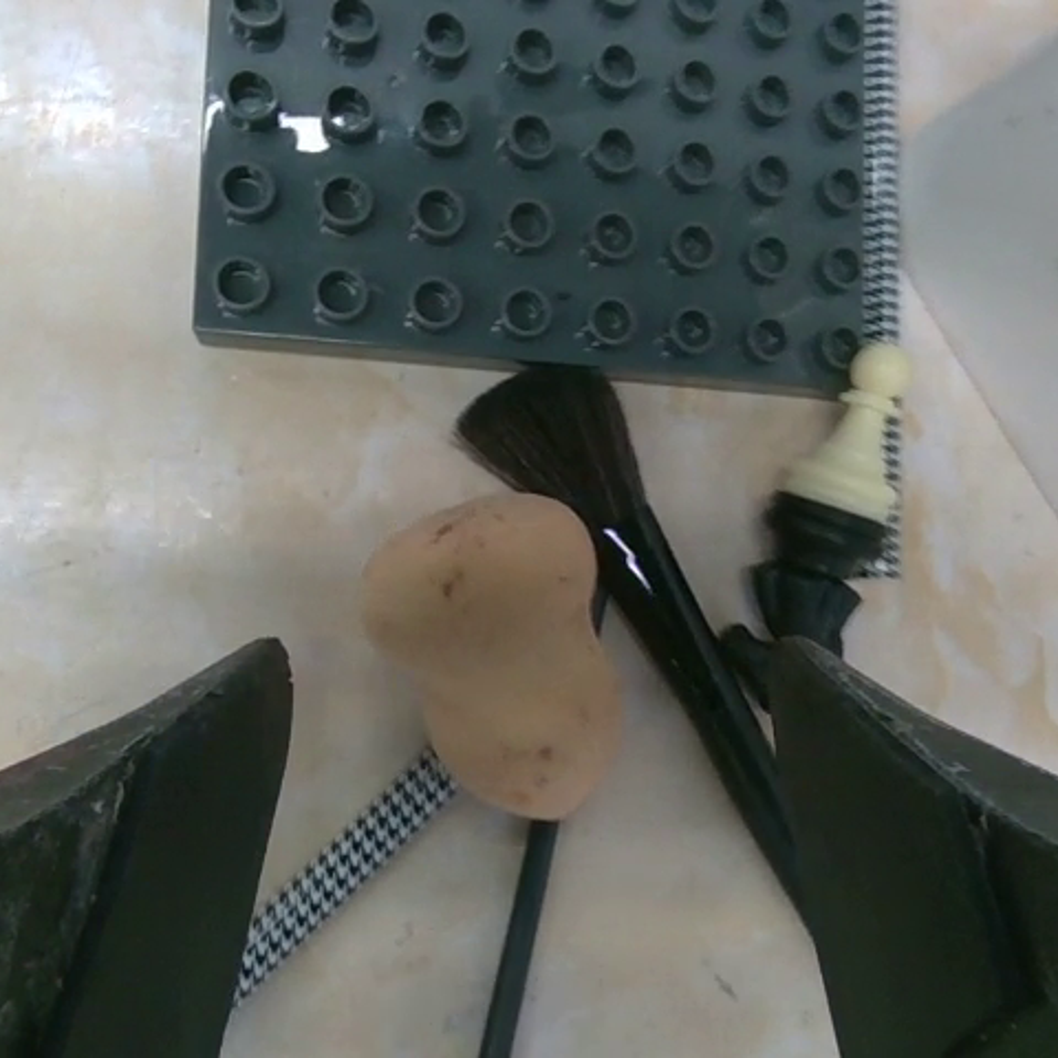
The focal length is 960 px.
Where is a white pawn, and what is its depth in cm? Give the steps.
Pixel: (838, 479)
Opposite edges: (835, 508), (889, 345)
Size in pixels = √((889 - 835)² + (508 - 345)²) = 172 px
Real size ≈ 3.3 cm
Depth = focal length × real size / size in pixels = 960 × 3.3 / 172 = 18.4 cm
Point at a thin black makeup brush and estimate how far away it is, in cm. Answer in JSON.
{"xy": [545, 428], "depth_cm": 17.2}
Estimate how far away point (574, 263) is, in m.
0.18
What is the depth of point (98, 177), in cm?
16.3
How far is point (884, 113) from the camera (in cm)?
19.8
